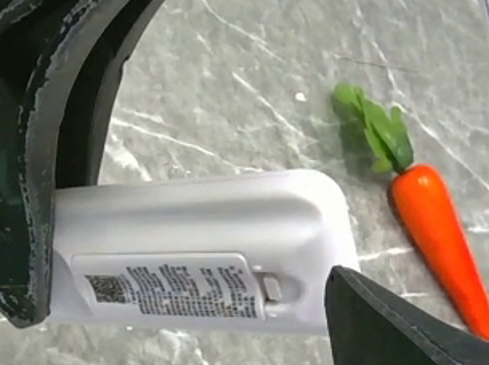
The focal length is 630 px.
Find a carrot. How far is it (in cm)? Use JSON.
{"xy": [420, 199], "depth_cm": 54.5}
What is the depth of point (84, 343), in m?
0.42
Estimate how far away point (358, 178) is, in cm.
56.3
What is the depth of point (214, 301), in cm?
17.2
